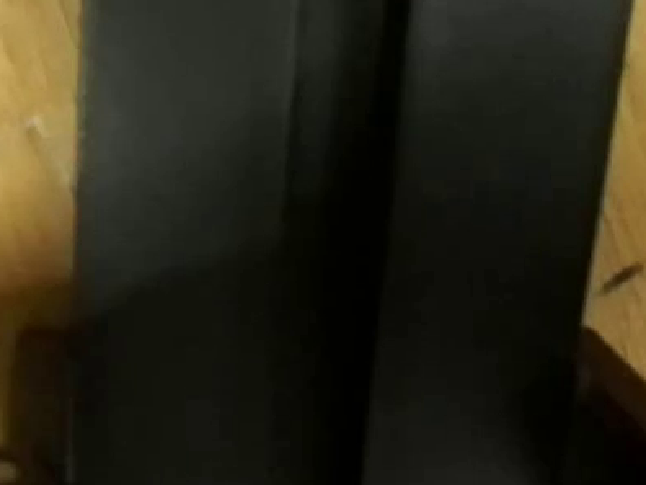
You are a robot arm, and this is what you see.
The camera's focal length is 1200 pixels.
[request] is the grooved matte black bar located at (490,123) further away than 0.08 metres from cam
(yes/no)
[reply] yes
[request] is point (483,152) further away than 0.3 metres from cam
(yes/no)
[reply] no
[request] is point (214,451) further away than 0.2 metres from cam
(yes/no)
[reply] no
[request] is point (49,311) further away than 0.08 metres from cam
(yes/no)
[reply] yes
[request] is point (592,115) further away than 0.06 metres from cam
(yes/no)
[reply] yes
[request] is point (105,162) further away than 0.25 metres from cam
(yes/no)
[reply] no
